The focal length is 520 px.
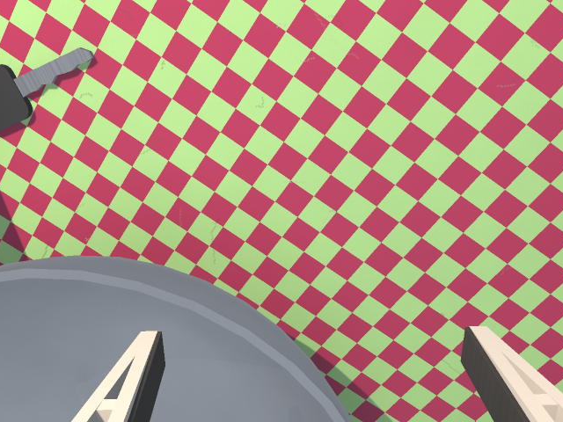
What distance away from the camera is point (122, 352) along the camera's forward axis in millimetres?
222

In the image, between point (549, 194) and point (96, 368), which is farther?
point (96, 368)

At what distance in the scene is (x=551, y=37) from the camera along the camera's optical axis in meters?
0.165

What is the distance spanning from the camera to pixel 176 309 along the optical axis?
20.8 centimetres

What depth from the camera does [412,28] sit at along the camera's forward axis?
16.7cm

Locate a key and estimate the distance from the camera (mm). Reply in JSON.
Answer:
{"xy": [14, 90], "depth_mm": 183}

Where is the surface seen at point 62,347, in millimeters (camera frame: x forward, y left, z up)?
(222, 96, -60)

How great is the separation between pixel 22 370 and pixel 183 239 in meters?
0.096

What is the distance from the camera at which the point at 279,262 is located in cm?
20.3

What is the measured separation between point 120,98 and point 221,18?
0.153 ft

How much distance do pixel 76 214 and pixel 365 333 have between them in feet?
0.413

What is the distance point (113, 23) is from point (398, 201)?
11.7cm

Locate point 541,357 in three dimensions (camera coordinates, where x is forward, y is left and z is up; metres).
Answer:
(0.207, -0.101, -0.057)

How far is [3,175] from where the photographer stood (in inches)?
7.86

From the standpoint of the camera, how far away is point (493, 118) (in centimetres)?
17.5

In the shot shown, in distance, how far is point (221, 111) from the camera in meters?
0.182
